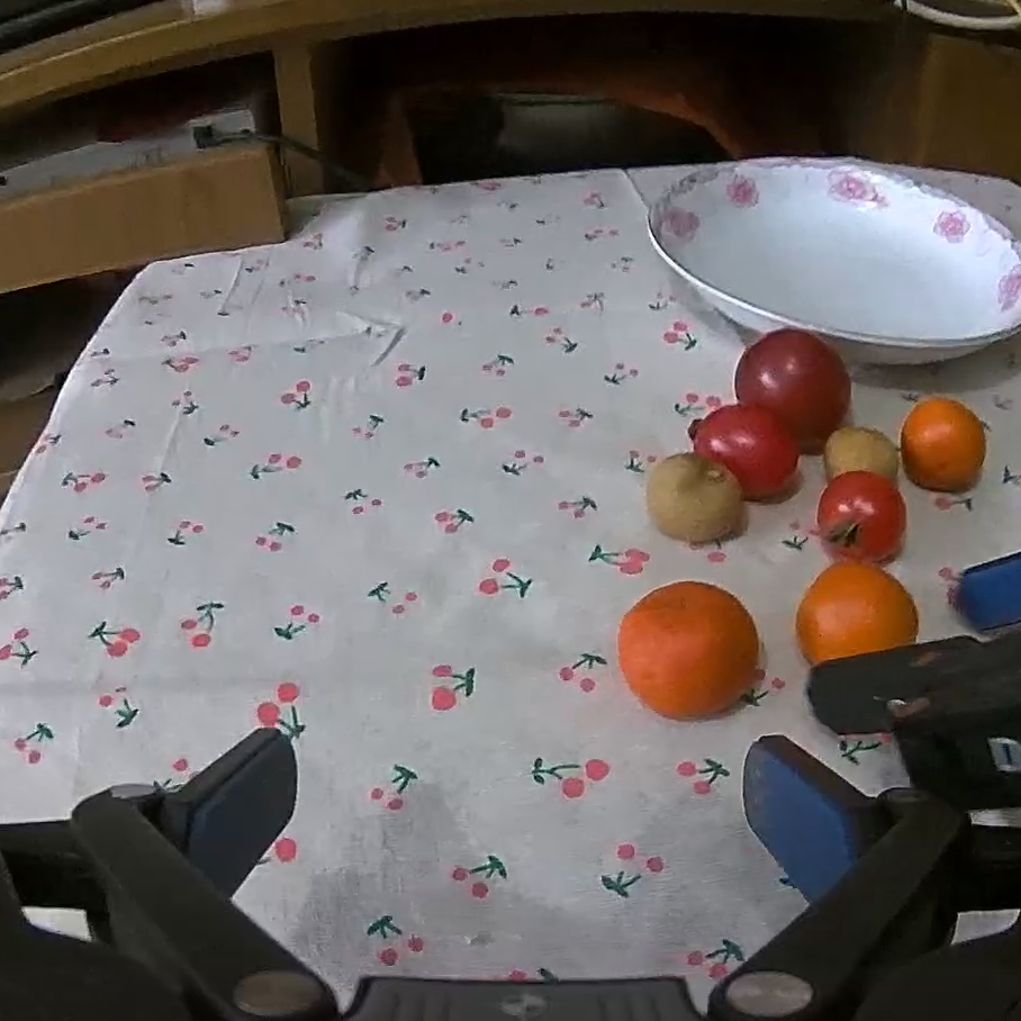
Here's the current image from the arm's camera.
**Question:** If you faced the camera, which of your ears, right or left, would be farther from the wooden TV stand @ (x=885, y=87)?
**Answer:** right

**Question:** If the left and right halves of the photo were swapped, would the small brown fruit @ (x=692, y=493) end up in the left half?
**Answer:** yes

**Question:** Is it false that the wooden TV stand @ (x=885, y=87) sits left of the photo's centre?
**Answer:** yes

